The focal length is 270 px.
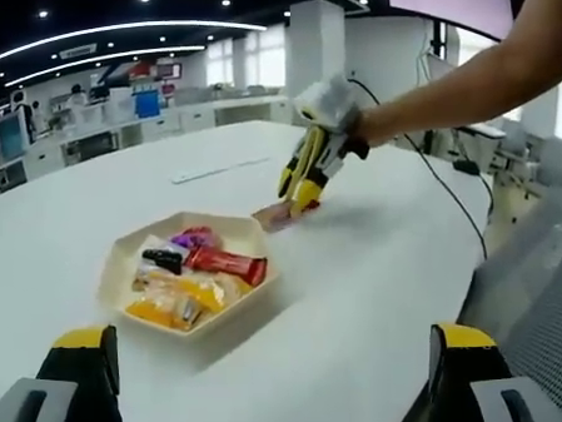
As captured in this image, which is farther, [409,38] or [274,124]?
[409,38]

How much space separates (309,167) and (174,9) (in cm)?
548.8

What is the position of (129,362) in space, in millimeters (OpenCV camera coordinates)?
(-139, 140, 185)

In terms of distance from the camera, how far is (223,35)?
5428 millimetres

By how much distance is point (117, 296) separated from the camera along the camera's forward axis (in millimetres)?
243

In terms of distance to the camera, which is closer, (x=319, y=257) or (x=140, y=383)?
(x=140, y=383)

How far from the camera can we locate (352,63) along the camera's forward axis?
15.236ft

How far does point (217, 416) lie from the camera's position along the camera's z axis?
153mm

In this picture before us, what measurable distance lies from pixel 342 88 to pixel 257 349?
333 millimetres

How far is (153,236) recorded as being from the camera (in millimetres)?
332

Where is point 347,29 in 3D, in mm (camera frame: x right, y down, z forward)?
(1414, -3742, 4409)

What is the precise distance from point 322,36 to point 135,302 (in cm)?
473.5

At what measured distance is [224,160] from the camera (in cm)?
72.7

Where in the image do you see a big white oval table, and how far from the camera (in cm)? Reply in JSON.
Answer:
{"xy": [351, 294], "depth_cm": 28.0}

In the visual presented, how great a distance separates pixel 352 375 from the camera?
18.9 cm

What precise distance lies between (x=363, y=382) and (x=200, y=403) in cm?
13.5

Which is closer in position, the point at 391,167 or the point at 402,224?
the point at 402,224

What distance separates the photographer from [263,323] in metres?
0.244
